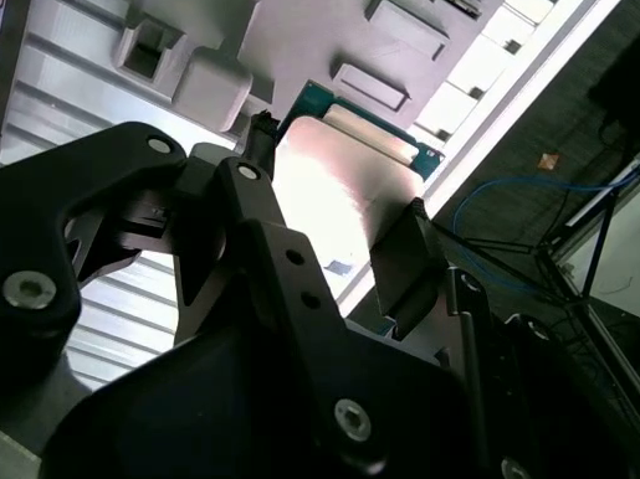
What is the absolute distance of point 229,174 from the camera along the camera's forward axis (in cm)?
10.7

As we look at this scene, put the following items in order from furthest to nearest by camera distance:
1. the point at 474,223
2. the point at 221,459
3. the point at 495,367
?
the point at 474,223
the point at 495,367
the point at 221,459

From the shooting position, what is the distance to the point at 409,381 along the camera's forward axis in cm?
8.6

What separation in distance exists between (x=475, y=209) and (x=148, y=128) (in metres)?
1.433

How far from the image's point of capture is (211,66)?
20.5 centimetres

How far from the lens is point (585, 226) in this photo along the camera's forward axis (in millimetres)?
1368

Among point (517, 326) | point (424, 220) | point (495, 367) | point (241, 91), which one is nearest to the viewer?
point (495, 367)

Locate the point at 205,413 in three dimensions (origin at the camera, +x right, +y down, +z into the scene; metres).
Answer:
(-0.015, 0.023, 0.064)

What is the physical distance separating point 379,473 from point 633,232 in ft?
5.059

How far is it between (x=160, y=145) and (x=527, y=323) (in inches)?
3.70

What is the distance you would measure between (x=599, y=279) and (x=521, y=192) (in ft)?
1.122

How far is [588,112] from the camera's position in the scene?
4.214 feet

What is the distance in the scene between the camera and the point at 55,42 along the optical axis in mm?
330

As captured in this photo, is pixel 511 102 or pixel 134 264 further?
pixel 134 264

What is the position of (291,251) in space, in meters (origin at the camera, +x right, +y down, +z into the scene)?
(-0.005, 0.002, 0.090)

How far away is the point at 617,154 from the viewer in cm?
135.8

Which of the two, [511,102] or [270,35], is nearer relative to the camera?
[270,35]

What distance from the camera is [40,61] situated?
336mm

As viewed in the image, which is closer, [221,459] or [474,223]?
[221,459]

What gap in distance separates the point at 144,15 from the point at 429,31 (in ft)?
0.627

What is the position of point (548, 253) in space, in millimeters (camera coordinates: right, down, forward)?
(631, 38, 1398)

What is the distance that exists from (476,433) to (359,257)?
8.6 centimetres

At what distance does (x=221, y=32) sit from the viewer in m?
0.326
